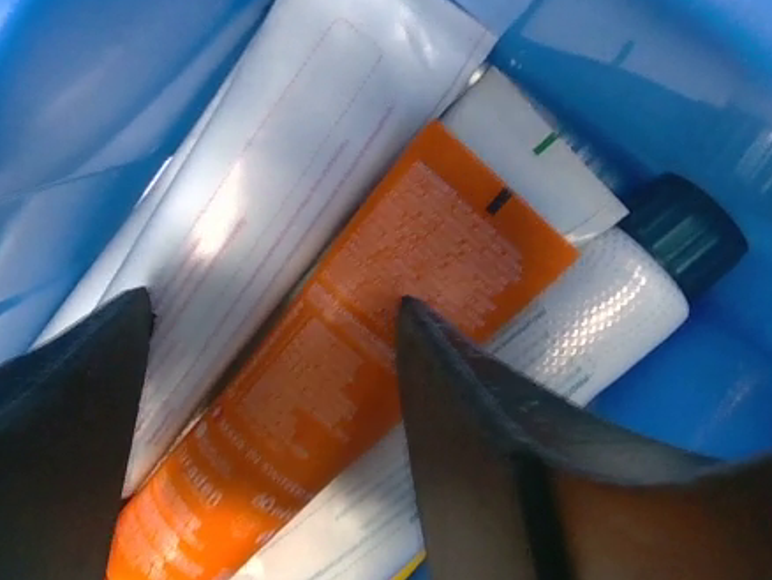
the orange tube at [441, 233] from gripper fingertips: 4 cm
the dark-green cap at [677, 223] left or right of hand: right
the dark-green cap at [677, 223] distance to camera: 15 cm
